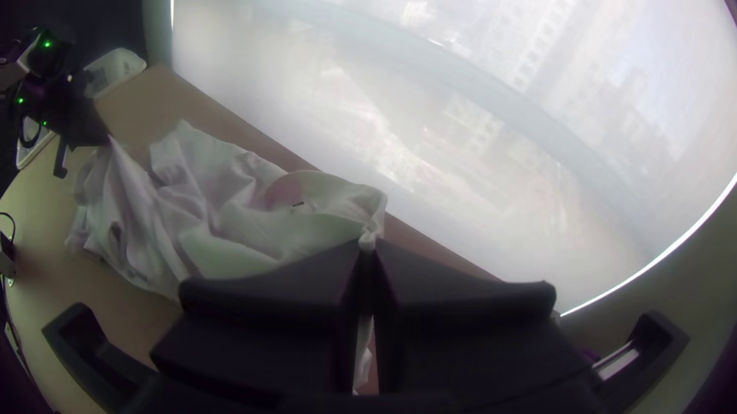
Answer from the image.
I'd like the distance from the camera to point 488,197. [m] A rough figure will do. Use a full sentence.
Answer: The camera depth at point 488,197 is 0.59 meters.
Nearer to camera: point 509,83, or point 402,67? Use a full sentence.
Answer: Between point 402,67 and point 509,83, the nearer to the camera turns out to be point 509,83.
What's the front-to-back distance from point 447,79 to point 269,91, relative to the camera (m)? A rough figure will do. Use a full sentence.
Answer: The depth gap between point 447,79 and the farther point 269,91 is 0.25 meters.
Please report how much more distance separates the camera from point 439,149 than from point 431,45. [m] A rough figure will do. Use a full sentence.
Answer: Along the optical axis, point 439,149 is offset behind point 431,45 by 0.13 meters.
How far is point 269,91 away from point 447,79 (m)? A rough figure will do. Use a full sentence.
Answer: The straight-line distance between point 269,91 and point 447,79 is 0.52 meters.
